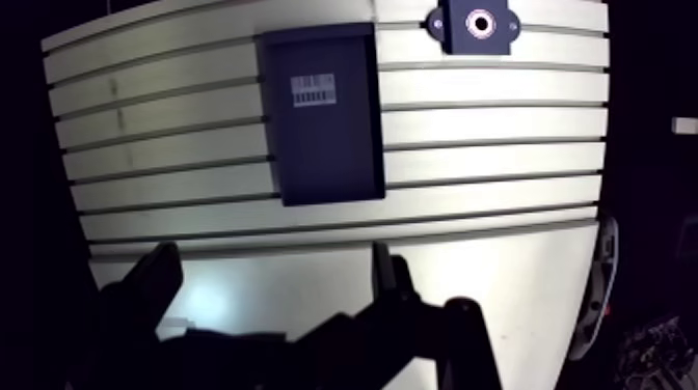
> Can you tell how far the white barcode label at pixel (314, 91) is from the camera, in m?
0.453 meters
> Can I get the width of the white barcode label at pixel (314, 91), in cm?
5.0 centimeters
